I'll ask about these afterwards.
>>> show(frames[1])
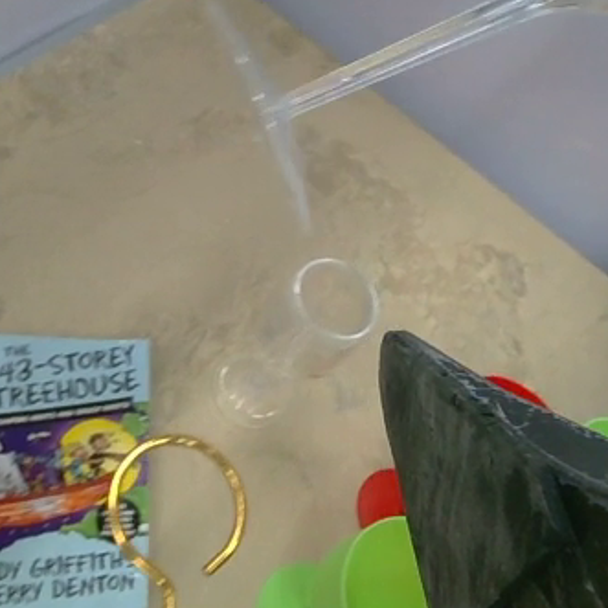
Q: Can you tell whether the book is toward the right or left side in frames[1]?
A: Left.
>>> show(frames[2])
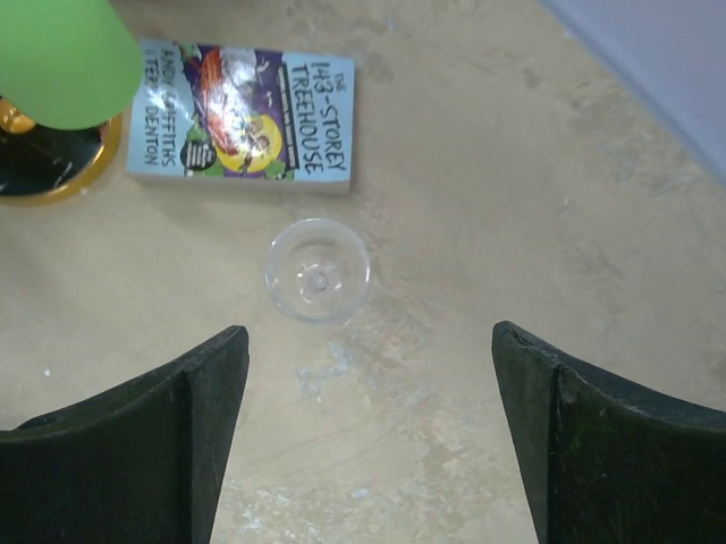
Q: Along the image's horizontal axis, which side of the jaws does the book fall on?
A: Left.
